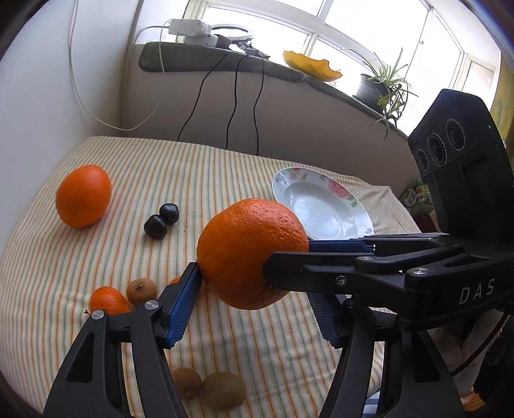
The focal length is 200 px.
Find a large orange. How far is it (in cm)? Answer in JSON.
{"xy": [238, 240], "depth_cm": 9.8}
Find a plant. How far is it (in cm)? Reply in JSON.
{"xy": [393, 103], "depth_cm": 38.5}
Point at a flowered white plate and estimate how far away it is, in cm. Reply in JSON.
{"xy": [329, 212], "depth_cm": 31.5}
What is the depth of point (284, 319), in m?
0.171
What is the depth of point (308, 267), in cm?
7.9
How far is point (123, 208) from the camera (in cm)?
20.4
